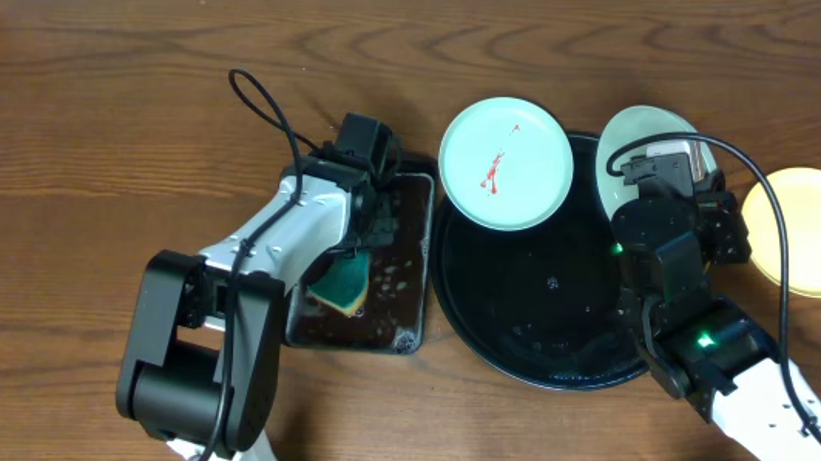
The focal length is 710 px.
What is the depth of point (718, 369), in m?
0.533
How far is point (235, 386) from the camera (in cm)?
47.0
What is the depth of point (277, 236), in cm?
54.6
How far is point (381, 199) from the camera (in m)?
0.851
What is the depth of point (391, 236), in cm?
84.5
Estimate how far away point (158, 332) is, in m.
0.476
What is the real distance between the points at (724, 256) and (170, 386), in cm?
49.3
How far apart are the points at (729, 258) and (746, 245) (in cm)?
2.2
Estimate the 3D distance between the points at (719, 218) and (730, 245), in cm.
3.4
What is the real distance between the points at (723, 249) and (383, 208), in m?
0.387
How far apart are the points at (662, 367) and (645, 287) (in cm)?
6.6
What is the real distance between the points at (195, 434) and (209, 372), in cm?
4.3
